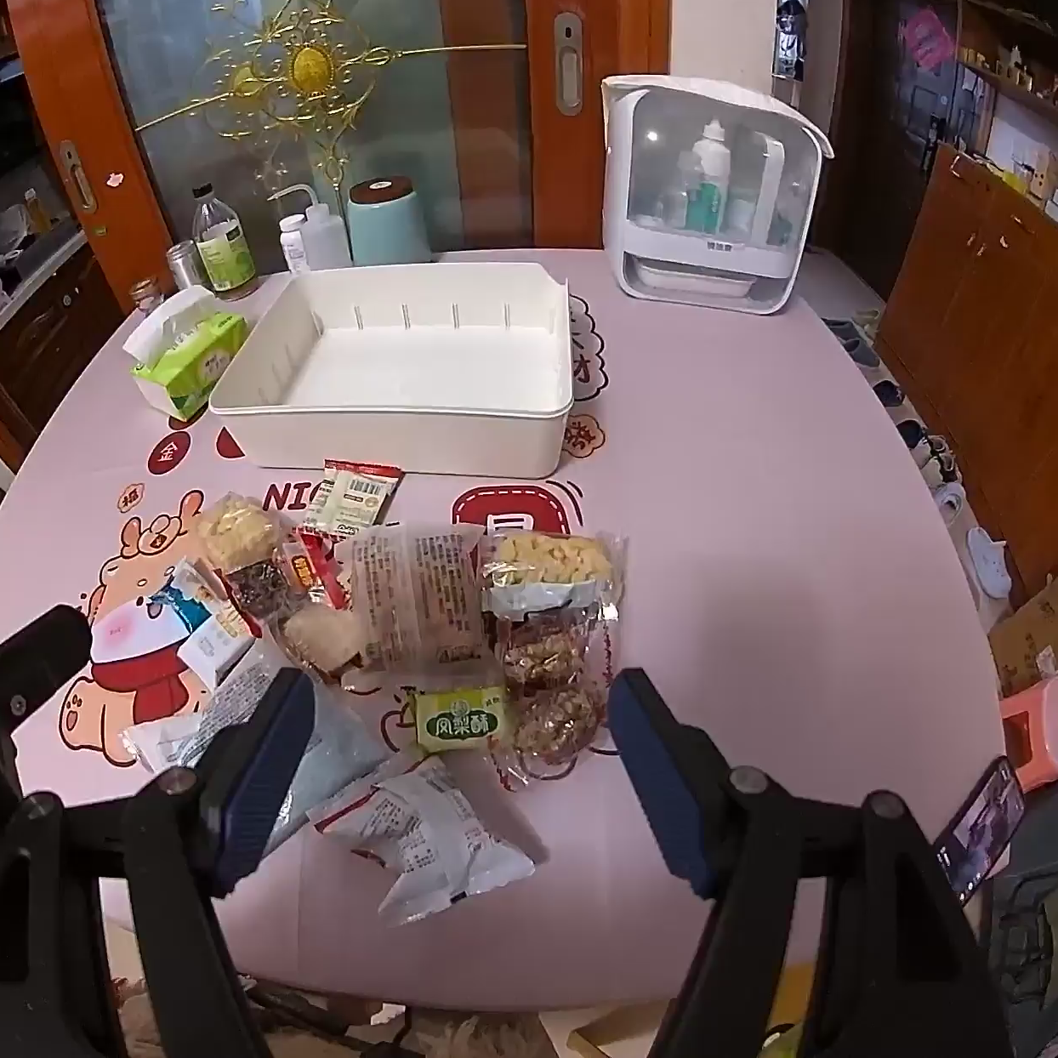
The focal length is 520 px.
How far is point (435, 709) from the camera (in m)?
0.326
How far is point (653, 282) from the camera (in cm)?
57.4
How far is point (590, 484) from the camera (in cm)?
44.1
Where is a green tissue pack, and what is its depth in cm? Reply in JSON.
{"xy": [188, 361], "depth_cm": 50.3}
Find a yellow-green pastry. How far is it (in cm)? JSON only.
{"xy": [460, 719], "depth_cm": 32.1}
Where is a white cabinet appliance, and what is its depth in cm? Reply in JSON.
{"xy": [711, 200], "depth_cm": 47.7}
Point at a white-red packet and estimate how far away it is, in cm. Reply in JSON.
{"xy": [435, 842], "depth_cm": 24.4}
